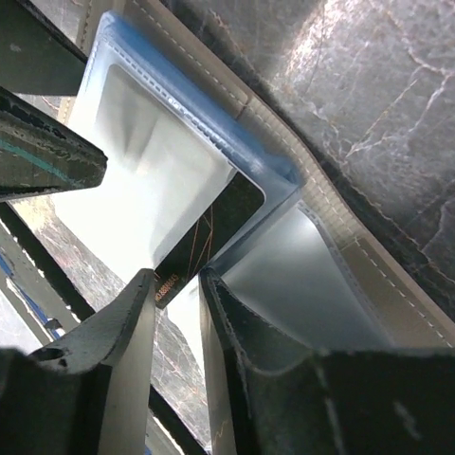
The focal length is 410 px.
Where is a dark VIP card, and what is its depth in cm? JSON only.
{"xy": [223, 218], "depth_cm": 11.9}
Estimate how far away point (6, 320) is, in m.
0.44
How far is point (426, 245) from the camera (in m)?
0.09
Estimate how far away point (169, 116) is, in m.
0.12
